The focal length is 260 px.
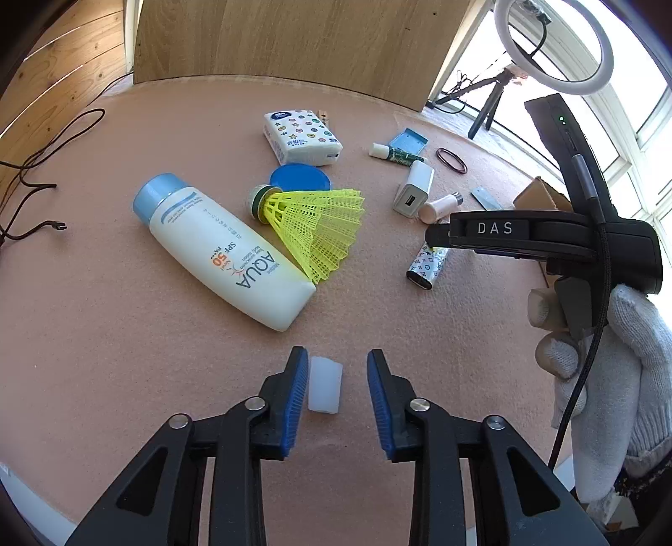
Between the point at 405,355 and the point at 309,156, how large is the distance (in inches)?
7.12

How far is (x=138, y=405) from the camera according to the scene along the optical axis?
0.11 m

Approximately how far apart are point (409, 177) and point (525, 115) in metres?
0.70

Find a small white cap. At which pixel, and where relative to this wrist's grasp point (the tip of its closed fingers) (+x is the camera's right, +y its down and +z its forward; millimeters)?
(324, 387), offset (-7, 22, 7)

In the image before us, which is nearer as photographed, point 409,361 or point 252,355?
point 252,355

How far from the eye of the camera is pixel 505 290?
22.8cm

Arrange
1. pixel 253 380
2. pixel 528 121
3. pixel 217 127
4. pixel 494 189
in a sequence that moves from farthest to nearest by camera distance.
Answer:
pixel 528 121, pixel 494 189, pixel 217 127, pixel 253 380

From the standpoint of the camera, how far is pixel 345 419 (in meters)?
0.14

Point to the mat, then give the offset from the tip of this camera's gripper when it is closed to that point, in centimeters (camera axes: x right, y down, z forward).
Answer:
(126, 357), offset (-12.9, 0.9, -1.6)

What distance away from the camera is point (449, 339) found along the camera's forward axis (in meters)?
0.18

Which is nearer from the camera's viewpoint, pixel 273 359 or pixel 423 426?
pixel 423 426

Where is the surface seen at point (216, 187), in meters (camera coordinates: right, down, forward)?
(-0.100, -0.082, 0.186)

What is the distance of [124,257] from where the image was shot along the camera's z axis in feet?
0.46

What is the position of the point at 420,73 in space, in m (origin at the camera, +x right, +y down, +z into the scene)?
(0.147, -0.377, 0.324)

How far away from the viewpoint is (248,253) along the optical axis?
0.14 m

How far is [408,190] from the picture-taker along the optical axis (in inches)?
8.10

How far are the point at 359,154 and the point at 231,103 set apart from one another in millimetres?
187

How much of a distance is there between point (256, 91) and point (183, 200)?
26.9cm

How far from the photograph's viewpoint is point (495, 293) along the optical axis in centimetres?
22.1
